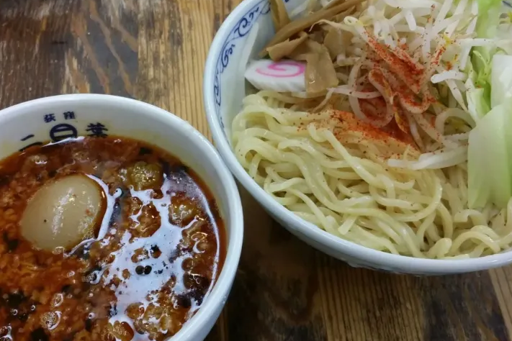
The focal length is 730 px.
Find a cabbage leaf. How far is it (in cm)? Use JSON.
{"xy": [509, 132], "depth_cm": 35.8}
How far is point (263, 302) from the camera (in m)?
0.373
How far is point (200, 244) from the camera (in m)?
0.338
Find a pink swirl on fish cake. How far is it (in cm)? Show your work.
Position in the image: (282, 69)
Opposite edges: (256, 70), (304, 68)
Span in pixels = √((304 - 256)² + (70 - 68)²) = 48 px
True span ≈ 2.7 cm
Depth = focal length · true span / span in pixels = 730 · 2.7 / 48 = 41.1 cm
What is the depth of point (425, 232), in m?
0.369
